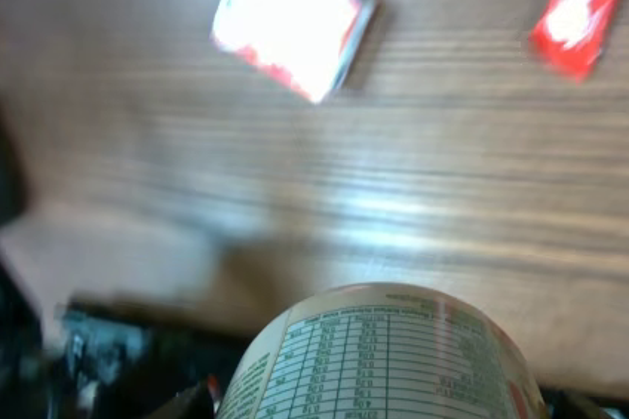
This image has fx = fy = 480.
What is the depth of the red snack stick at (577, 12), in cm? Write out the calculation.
Actual size ≈ 2.7 cm
Edges: (553, 0), (606, 27)
Size in the image = √((606 − 553)² + (27 − 0)²) = 59 px
Distance from the camera = focal length × actual size ÷ size in the image = 480 × 2.7 ÷ 59 = 22.0 cm
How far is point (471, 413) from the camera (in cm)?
6.9
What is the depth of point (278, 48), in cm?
25.5
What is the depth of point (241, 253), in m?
0.370
